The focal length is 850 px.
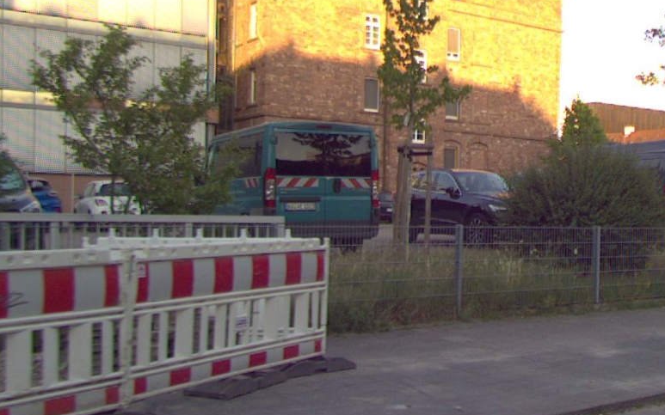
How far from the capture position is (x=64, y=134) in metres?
11.3

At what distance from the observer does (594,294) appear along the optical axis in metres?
11.7

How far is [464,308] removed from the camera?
1034cm

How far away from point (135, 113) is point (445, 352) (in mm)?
5160

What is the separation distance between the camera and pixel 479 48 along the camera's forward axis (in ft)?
185

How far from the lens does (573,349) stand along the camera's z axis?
8.17 m

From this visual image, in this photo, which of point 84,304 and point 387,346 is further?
point 387,346

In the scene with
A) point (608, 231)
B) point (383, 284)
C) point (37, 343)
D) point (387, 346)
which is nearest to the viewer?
point (37, 343)

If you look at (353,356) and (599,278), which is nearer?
(353,356)

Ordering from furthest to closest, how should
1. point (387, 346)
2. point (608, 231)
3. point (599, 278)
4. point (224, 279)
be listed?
point (608, 231) > point (599, 278) > point (387, 346) > point (224, 279)

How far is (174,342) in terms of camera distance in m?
7.29

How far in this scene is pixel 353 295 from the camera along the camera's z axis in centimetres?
984

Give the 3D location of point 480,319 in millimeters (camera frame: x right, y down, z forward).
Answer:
(1786, 1291, 10089)

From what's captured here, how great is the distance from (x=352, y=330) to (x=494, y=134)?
49.3 meters

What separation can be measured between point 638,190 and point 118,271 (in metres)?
10.1

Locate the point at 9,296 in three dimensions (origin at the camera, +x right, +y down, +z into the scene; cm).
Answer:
(-173, 47, 501)

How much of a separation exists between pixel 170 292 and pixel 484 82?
52.7 metres

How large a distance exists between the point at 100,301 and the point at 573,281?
26.8 feet

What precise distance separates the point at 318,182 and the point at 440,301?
424 cm

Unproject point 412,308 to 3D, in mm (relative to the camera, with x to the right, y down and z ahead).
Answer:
(957, 1132, 9955)

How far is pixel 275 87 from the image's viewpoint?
5016 centimetres

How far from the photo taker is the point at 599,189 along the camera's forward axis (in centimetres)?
1307
